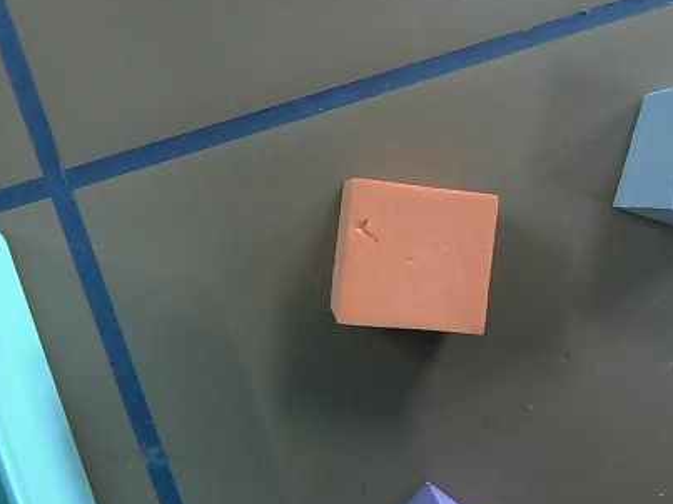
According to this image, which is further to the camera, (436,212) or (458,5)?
(458,5)

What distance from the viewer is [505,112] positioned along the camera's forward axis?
37.8cm

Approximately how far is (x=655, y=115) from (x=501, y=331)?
129mm

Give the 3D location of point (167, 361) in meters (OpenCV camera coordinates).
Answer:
(-0.079, 0.051, 0.372)

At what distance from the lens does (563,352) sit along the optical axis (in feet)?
1.274

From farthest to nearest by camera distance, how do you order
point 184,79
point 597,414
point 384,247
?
point 597,414, point 184,79, point 384,247

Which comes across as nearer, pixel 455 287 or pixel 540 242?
pixel 455 287

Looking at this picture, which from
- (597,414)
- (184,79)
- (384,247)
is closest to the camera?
(384,247)

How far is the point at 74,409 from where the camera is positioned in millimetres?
370

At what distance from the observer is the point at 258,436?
14.88 inches

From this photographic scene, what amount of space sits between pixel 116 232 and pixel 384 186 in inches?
5.20

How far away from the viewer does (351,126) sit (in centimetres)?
37.2

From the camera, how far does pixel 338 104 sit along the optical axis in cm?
37.1

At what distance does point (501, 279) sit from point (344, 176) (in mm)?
94

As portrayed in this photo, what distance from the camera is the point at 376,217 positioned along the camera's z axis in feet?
1.044

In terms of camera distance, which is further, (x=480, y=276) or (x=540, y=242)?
(x=540, y=242)

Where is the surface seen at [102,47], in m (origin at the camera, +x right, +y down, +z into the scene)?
(-0.107, -0.094, 0.361)

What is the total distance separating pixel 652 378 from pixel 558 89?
156mm

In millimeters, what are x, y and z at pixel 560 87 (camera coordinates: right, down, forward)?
(111, -82, 379)

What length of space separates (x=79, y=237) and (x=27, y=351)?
0.057m

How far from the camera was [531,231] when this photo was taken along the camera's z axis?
383mm

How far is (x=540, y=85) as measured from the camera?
379 mm

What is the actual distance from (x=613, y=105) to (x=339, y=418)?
0.679ft
